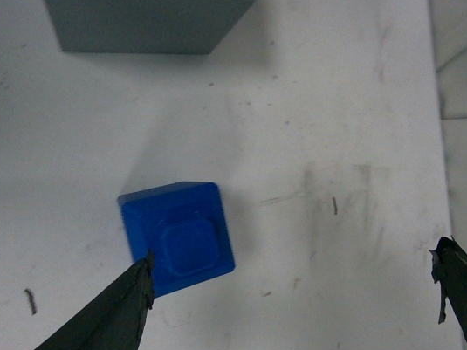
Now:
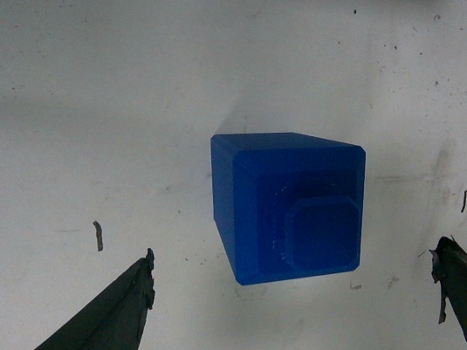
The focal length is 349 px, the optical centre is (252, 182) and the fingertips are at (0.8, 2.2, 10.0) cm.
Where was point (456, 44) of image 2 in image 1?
[294, 93]
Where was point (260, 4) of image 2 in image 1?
[136, 92]
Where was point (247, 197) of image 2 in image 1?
[137, 236]
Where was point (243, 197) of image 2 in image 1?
[134, 236]
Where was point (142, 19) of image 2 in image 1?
[40, 117]
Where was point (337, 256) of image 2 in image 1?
[204, 258]
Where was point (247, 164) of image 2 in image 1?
[132, 212]
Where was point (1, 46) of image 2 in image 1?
out of view
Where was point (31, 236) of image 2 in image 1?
out of view
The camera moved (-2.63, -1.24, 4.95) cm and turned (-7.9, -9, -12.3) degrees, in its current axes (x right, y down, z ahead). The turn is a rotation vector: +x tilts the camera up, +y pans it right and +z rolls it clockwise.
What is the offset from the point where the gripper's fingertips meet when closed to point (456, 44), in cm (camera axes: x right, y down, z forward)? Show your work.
In image 1: (294, 93)
Lens distortion: small
With the camera's turn undone = (294, 93) rotated by (7.9, 9, 12.3) degrees = (379, 54)
Parallax in x = 379 - 456 = -77 px
Pixels from centre = 379 - 252 = 127 px
Depth = (focal length * move right - pixels from centre * move ahead) / parallax = (349 * (-2.63) - 127 * 4.95) / (-77) = (-917.87 - 628.65) / (-77) = -1546.52 / (-77) = 20.1 cm
Right of the camera ~ 11.9 cm
Down from the camera ~ -8.0 cm
From the fingertips = (right, down, depth) - fingertips = (11.9, -8.0, 20.1) - (0.8, 2.2, 10.0) = (11.1, -10.2, 10.1) cm
Between the fingers? no
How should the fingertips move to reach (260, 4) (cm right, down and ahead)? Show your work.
In image 1: (136, 92)
Lens distortion: small
With the camera's turn undone = (136, 92) rotated by (7.9, 9, 12.3) degrees = (217, 25)
Parallax in x = 217 - 260 = -43 px
Pixels from centre = 217 - 252 = -35 px
Depth = (focal length * move right - pixels from centre * move ahead) / parallax = (349 * (-2.63) - (-35) * 4.95) / (-43) = (-917.87 - (-173.25)) / (-43) = -744.62 / (-43) = 17.3 cm
Right of the camera = (x - centre x) * depth / focal length = (260 - 252) * 17.3 / 349 = 0.4 cm
Down from the camera = (y - centre y) * depth / focal length = (4 - 182) * 17.3 / 349 = -8.8 cm
From the fingertips = (right, down, depth) - fingertips = (0.4, -8.8, 17.3) - (0.8, 2.2, 10.0) = (-0.4, -11.0, 7.3) cm
Between the fingers? no
